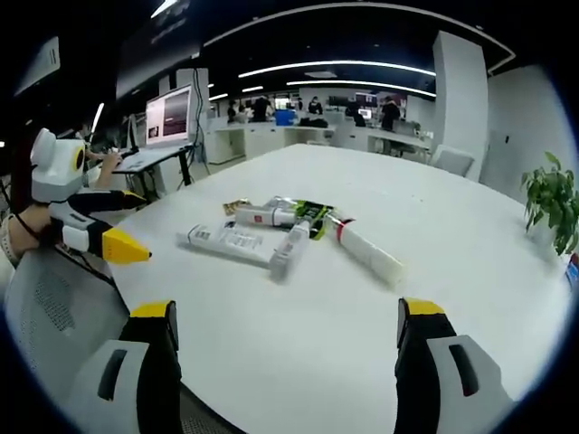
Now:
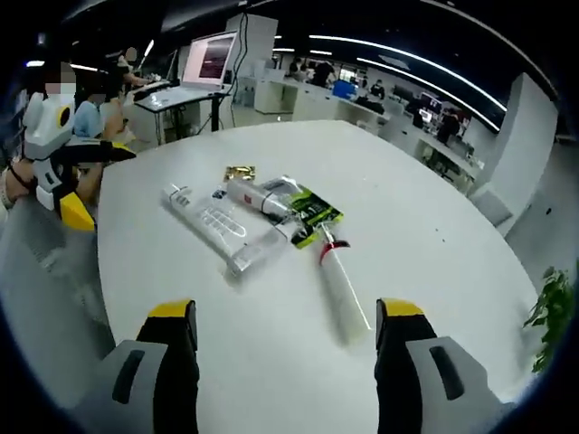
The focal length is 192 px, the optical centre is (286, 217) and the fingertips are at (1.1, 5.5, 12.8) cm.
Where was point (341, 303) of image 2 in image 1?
[370, 259]
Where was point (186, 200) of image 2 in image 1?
[206, 233]
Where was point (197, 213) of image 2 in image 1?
[222, 239]
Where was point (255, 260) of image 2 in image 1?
[291, 255]
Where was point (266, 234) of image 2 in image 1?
[289, 235]
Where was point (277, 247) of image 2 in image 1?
[302, 241]
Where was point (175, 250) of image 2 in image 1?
[213, 277]
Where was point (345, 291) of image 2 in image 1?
[371, 249]
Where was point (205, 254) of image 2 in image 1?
[244, 269]
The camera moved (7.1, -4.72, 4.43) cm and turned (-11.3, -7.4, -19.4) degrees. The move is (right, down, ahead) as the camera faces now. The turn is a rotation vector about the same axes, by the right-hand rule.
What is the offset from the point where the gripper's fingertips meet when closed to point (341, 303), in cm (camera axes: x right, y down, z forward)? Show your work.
In image 1: (370, 259)
Lens distortion: small
Without the rotation = (370, 259) rotated by (11.3, 7.4, 19.4) degrees = (384, 253)
Shift in y = 253 - 303 = -50 px
Pixels from centre = 253 - 217 = 36 px
Depth = (focal length · move down - pixels from centre · move ahead) / shift = (192 · (-4.72) - 36 · 4.43) / (-50) = (-906.24 - 159.48) / (-50) = -1065.72 / (-50) = 21.3 cm
Right of the camera ≈ 6.8 cm
Down from the camera ≈ 10.5 cm
Offset = (right, down, depth) - fingertips = (6.8, 10.5, 21.3) - (1.1, 5.5, 12.8) = (5.7, 5.0, 8.5) cm
Would the fingertips close on that exact spot? no
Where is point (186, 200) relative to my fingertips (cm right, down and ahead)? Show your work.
In image 1: (206, 233)
Lens distortion: too large to triangulate
Estimated depth ≈ 27.2 cm
Right of the camera ≈ -15.6 cm
Down from the camera ≈ -2.7 cm
Offset = (right, down, depth) - fingertips = (-15.6, -2.7, 27.2) - (1.1, 5.5, 12.8) = (-16.7, -8.2, 14.4) cm
Would the fingertips close on that exact spot? no
